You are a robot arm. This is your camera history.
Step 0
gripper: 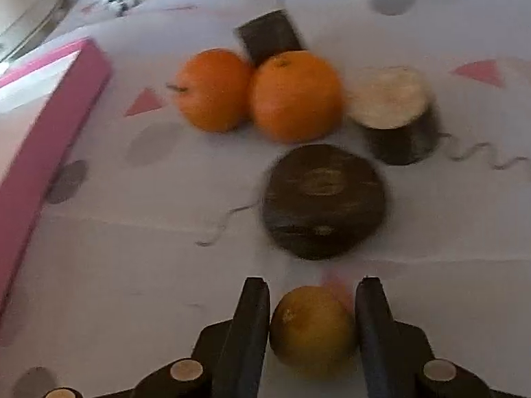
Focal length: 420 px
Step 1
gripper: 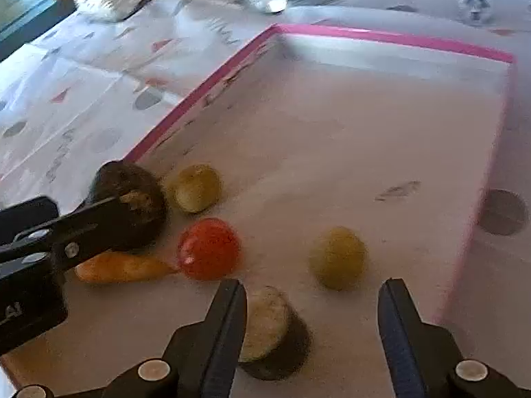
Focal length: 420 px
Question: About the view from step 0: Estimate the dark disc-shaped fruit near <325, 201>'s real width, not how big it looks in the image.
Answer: 43 millimeters

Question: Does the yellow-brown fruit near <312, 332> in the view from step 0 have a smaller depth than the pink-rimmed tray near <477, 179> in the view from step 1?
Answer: yes

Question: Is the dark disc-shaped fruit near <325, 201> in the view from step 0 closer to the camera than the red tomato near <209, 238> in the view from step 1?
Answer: yes

